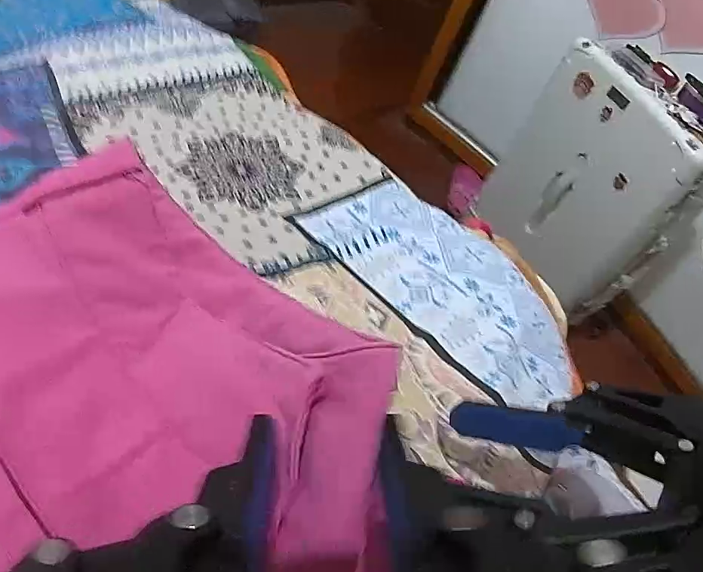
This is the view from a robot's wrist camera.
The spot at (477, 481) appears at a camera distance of 219 millimeters.
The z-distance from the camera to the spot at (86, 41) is 367 millimeters.
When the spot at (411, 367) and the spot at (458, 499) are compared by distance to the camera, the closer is the spot at (458, 499).
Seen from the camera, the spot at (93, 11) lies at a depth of 411 millimeters.
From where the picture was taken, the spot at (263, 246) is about 298 millimeters away.
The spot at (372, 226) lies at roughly 363 millimeters from the camera.
